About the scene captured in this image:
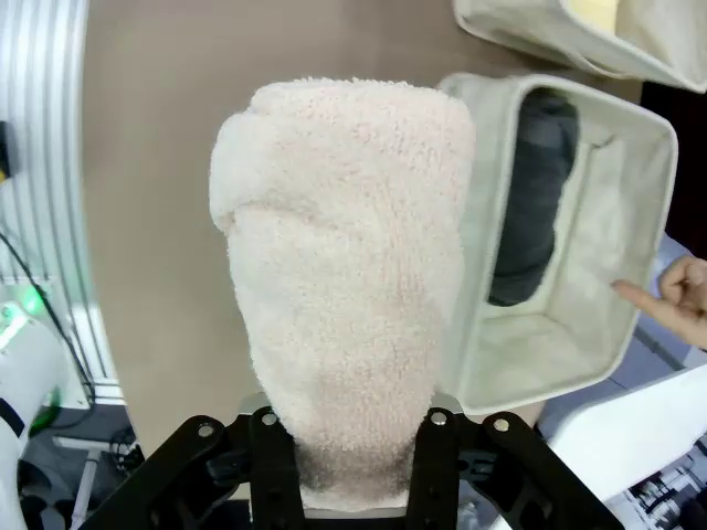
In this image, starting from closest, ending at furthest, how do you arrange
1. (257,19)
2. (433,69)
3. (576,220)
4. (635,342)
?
(257,19)
(433,69)
(576,220)
(635,342)

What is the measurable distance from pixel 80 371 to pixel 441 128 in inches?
25.03

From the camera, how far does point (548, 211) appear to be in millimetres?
316

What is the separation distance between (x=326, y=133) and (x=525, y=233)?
0.283 m

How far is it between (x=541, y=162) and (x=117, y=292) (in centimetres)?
39.2

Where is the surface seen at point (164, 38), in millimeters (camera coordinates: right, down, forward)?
(-153, -189, 259)

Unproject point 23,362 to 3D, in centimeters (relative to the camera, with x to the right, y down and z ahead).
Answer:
(-45.4, 12.4, 40.6)

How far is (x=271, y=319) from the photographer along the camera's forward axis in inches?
3.89

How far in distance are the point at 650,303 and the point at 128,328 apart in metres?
0.505

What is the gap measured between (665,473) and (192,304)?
391.4 centimetres

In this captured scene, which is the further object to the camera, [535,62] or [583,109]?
[535,62]

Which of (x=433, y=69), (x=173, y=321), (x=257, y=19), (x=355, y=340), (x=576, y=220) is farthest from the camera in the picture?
(x=576, y=220)

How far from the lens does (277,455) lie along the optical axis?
0.090 m

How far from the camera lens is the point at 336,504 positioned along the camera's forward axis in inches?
4.05

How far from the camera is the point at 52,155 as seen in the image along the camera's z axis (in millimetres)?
382

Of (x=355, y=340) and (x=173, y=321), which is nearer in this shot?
(x=355, y=340)

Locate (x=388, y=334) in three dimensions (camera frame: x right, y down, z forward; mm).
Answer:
(8, 15, 95)

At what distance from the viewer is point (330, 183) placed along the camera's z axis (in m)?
0.088

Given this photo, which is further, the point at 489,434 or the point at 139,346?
the point at 139,346

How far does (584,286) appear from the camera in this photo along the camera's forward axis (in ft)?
1.351

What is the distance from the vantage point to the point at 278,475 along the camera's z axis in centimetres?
8.4

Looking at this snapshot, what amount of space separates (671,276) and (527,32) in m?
0.249

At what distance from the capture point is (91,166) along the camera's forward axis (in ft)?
0.939
